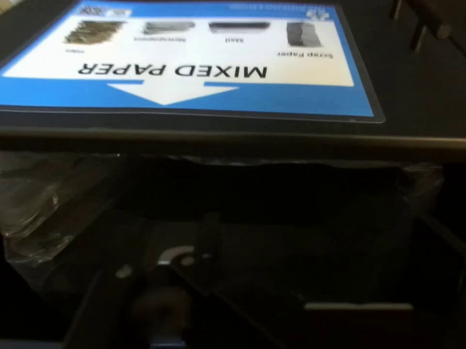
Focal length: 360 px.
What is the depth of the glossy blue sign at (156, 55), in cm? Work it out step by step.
Real span ≈ 28.5 cm
Edge pixels: (22, 51), (359, 61)
Span in pixels = √((359 - 22)² + (61 - 51)²) = 337 px
Distance = focal length · real span / span in pixels = 360 · 28.5 / 337 = 30.4 cm
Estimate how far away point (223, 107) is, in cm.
24.1
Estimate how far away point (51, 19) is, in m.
0.363
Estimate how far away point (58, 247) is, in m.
0.362
